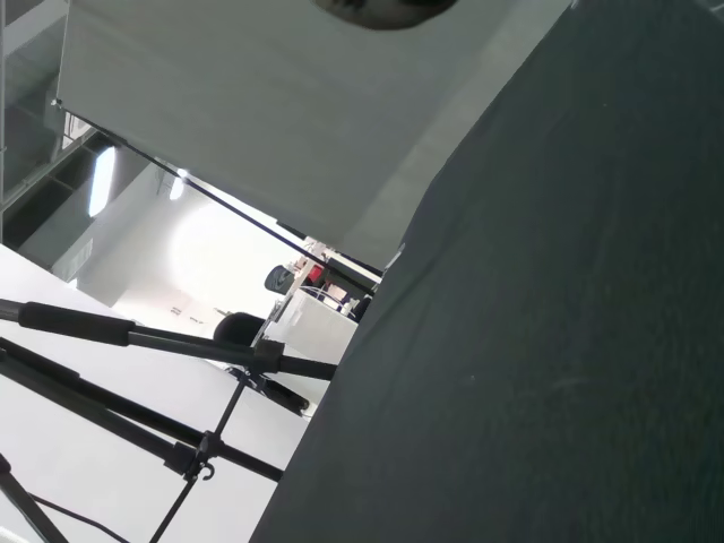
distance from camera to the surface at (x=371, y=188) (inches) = 80.8
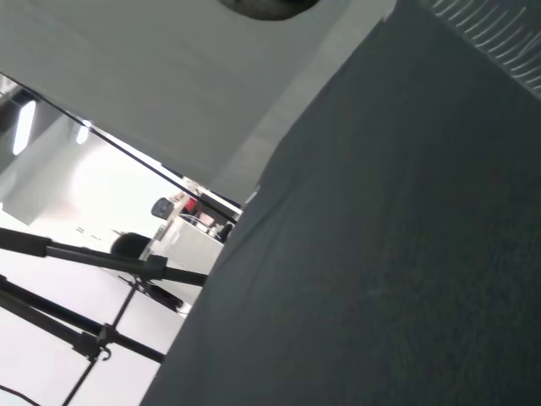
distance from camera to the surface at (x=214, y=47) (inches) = 67.3
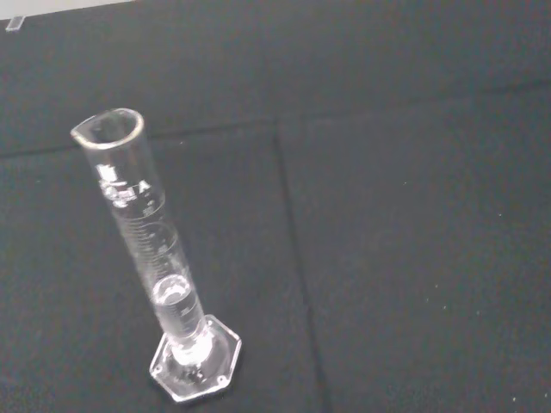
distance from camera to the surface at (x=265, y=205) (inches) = 18.5
